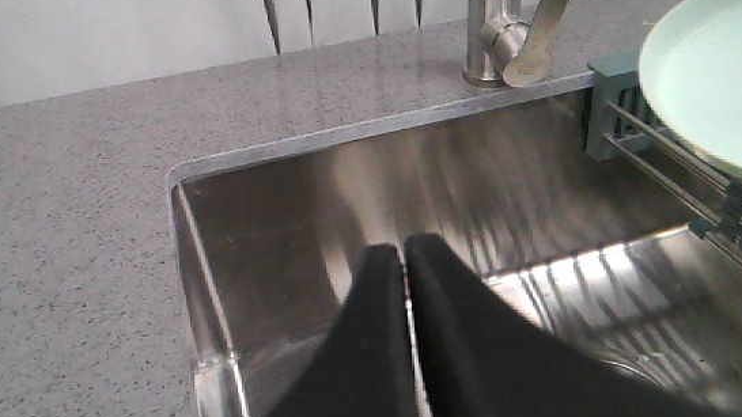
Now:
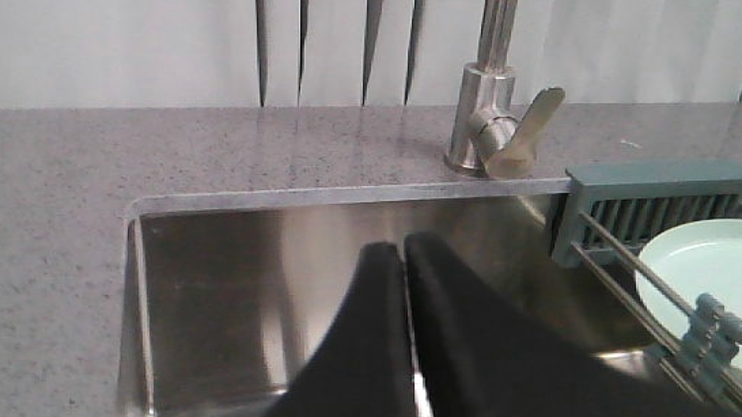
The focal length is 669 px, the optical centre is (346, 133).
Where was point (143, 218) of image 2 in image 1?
[184, 182]
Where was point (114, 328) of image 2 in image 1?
[175, 290]
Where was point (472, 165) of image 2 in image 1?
[491, 76]
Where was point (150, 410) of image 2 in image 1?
[230, 354]
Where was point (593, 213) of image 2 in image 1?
[621, 103]
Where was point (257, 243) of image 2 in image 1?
[295, 188]
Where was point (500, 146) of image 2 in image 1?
[514, 53]
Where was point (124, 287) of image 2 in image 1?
[177, 250]
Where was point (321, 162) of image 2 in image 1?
[343, 99]
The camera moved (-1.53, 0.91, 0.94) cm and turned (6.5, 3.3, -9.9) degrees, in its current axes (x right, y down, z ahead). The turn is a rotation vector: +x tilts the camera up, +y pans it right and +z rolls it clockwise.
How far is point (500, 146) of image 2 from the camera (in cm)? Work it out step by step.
Same point in image 1: (514, 53)
Lens distortion: small
Without the rotation = (514, 53) rotated by (-6.5, -3.3, 9.9) degrees = (478, 156)
Shift in x = 478 - 500 = -22 px
Pixels from centre = 478 - 346 = 132 px
Depth = (focal length * move right - pixels from centre * move ahead) / shift = (669 * (-1.53) - 132 * 0.94) / (-22) = (-1023.57 - 124.08) / (-22) = -1147.65 / (-22) = 52.2 cm
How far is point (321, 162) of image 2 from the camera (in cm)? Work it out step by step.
Same point in image 1: (343, 99)
Lens distortion: small
Without the rotation = (343, 99) rotated by (-6.5, -3.3, 9.9) degrees = (304, 171)
Shift in x = 304 - 321 = -17 px
Pixels from centre = 304 - 346 = -42 px
Depth = (focal length * move right - pixels from centre * move ahead) / shift = (669 * (-1.53) - (-42) * 0.94) / (-17) = (-1023.57 - (-39.48)) / (-17) = -984.09 / (-17) = 57.9 cm
